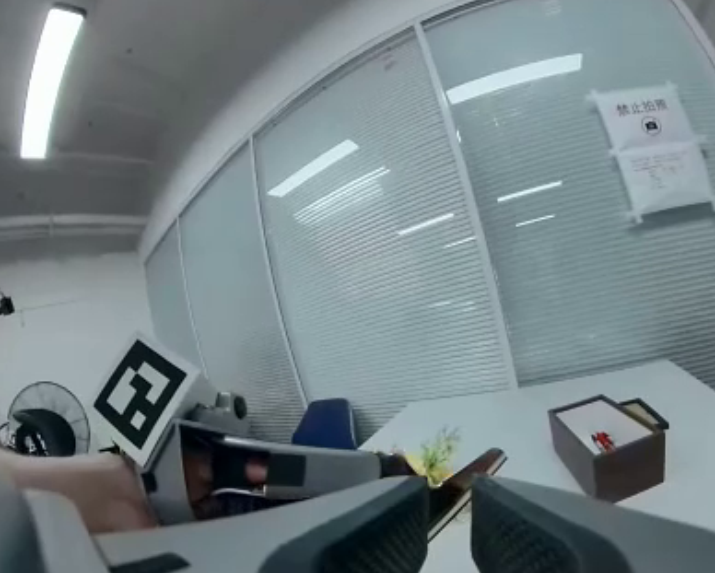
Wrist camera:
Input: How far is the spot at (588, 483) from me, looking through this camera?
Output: ~0.243 m.
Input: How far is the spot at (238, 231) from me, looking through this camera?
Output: ~1.797 m.
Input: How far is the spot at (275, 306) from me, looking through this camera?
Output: ~1.558 m.
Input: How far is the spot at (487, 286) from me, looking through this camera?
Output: ~0.913 m.
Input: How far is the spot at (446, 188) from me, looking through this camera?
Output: ~1.017 m.
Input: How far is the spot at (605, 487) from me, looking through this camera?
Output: ~0.216 m.
